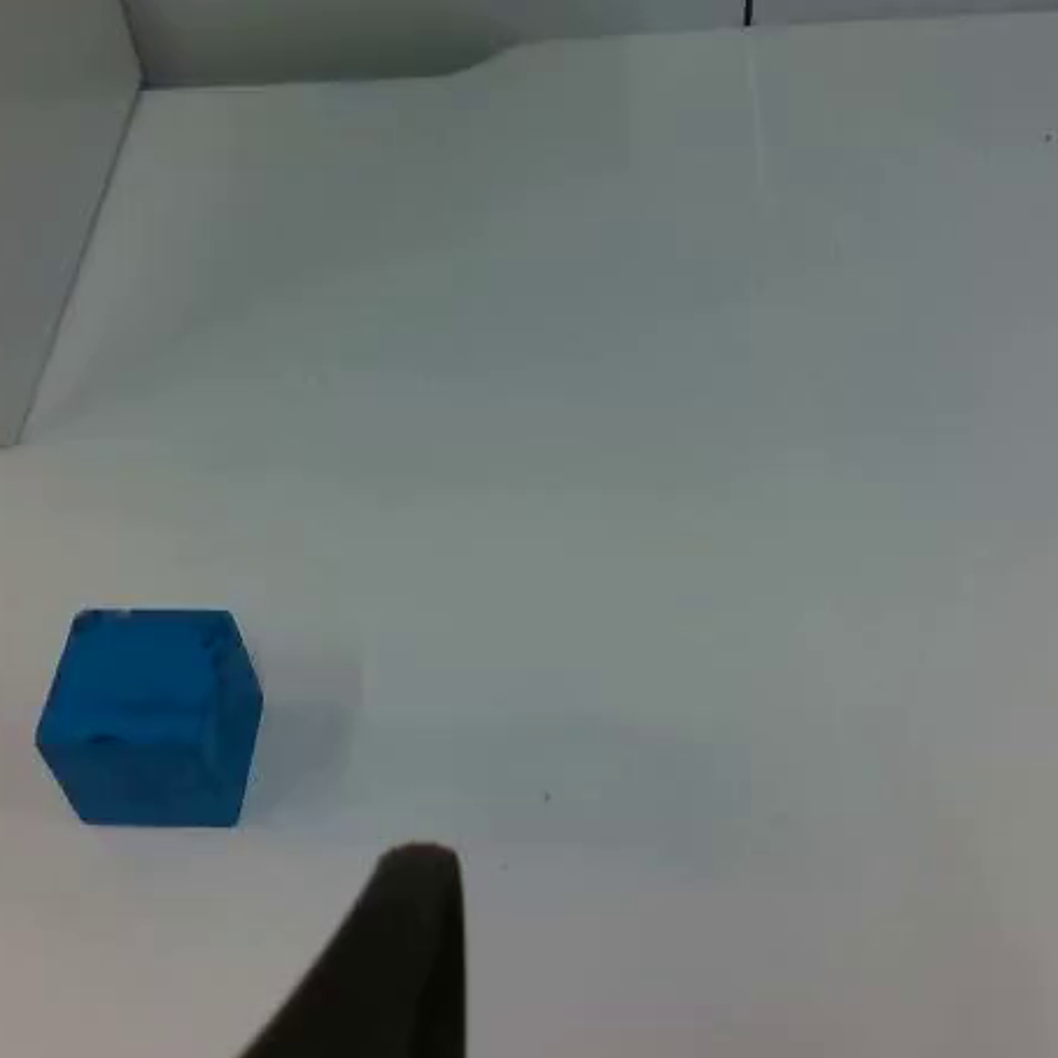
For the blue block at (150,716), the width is 7.2 centimeters.
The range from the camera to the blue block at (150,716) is 41.9 centimeters.
